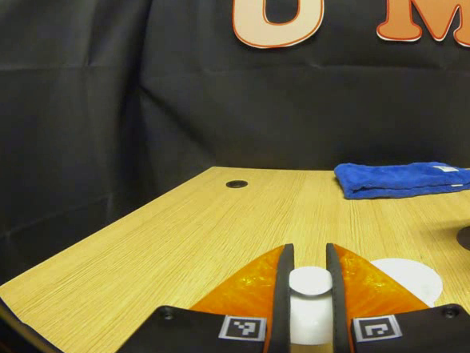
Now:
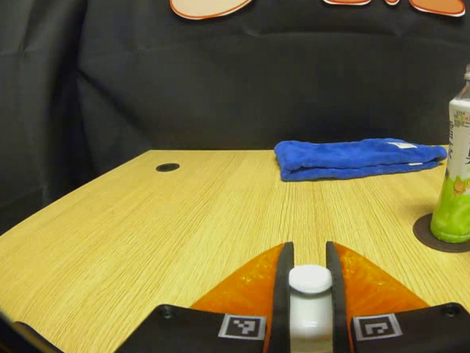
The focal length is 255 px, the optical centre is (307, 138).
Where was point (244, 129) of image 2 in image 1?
[307, 151]
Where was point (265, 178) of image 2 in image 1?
[330, 196]
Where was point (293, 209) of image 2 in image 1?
[358, 223]
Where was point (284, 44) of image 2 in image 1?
[346, 76]
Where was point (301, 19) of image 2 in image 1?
[359, 53]
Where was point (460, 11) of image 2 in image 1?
out of view
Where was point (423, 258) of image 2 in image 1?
[465, 260]
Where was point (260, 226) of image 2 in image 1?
[335, 236]
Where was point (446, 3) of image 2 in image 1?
out of view
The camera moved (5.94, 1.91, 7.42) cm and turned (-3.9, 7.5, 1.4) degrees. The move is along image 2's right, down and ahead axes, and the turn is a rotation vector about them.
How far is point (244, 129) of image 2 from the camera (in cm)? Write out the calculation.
Same point in image 1: (307, 151)
Lens distortion: small
Corrected for the turn = (307, 151) rotated by (3.9, -7.5, -1.4) degrees = (274, 134)
Parallax in x = 274 − 244 = 30 px
Pixels from centre = 274 − 307 = -33 px
Depth = (focal length × move right − pixels from centre × move ahead) / parallax = (255 × 5.94 − (-33) × 7.42) / 30 = (1514.7 − (-244.86)) / 30 = 1759.56 / 30 = 58.7 cm
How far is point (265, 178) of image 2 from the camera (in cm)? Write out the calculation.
Same point in image 1: (330, 196)
Lens distortion: too large to triangulate
Depth ≈ 46.2 cm
